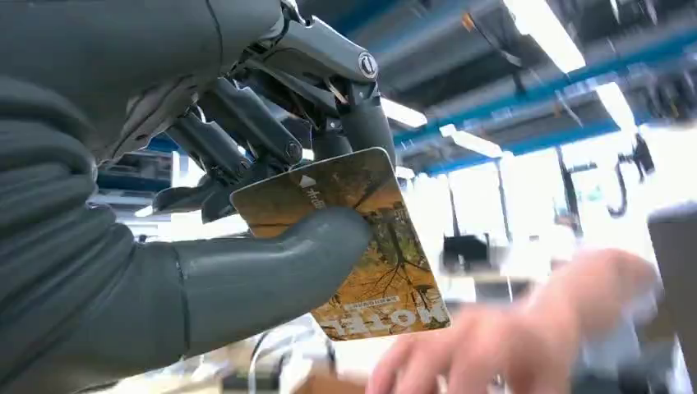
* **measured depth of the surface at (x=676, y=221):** 22 cm.
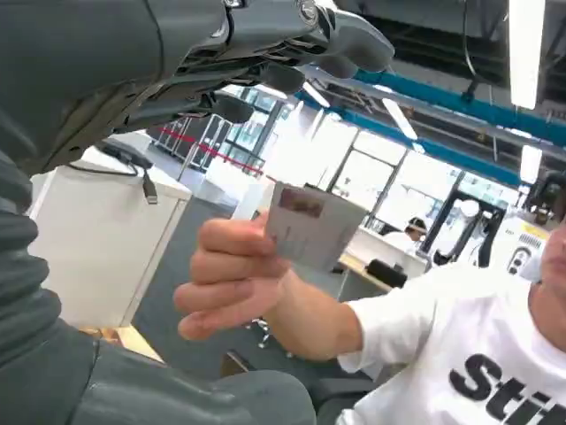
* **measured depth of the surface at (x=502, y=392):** 52 cm.
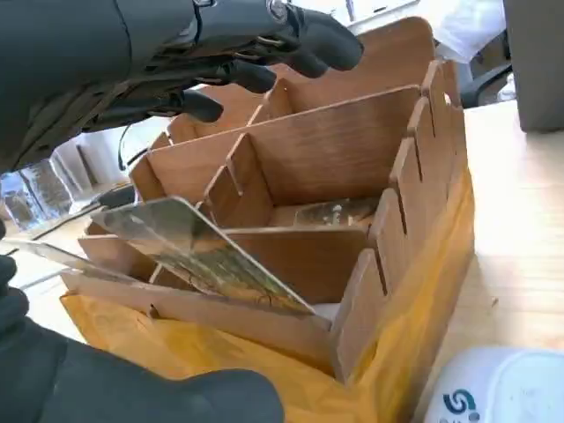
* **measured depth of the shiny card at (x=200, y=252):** 11 cm.
